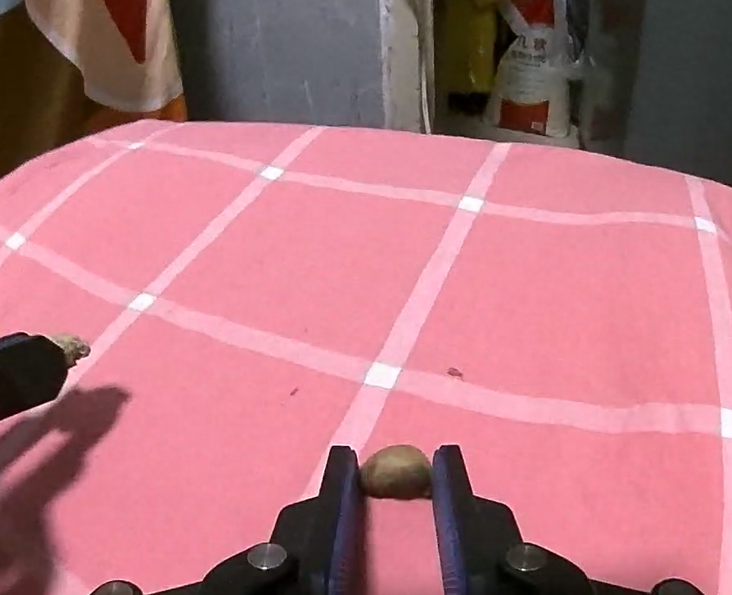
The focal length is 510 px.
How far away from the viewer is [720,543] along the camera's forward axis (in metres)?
0.084

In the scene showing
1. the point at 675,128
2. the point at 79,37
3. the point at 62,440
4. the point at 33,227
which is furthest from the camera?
the point at 675,128

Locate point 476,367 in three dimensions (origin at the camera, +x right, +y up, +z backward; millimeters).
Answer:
(33, -21, -149)

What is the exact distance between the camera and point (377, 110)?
0.624 m

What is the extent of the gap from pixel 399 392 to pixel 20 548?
125 mm

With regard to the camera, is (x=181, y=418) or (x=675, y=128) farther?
(x=675, y=128)

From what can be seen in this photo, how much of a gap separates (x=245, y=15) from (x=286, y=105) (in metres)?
0.142

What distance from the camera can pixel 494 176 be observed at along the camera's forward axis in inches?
9.41

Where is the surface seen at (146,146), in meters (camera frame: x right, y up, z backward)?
(-0.138, 0.096, -0.285)

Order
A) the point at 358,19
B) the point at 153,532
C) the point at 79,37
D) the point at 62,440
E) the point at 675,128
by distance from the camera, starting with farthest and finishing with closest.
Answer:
the point at 675,128
the point at 358,19
the point at 79,37
the point at 62,440
the point at 153,532

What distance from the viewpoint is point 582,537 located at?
0.324ft

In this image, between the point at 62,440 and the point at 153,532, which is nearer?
the point at 153,532

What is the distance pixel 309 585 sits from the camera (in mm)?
72

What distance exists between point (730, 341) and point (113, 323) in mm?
221

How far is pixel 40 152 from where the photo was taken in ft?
1.177

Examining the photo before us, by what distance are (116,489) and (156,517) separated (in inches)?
0.70

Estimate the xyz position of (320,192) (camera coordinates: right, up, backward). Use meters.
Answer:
(-0.022, 0.050, -0.239)

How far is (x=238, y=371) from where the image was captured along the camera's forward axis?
0.159 m

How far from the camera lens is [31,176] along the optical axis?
0.268m

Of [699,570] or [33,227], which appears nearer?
[699,570]

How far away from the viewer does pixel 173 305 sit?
0.188 metres

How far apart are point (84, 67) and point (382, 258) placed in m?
0.375

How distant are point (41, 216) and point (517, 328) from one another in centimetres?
25.0
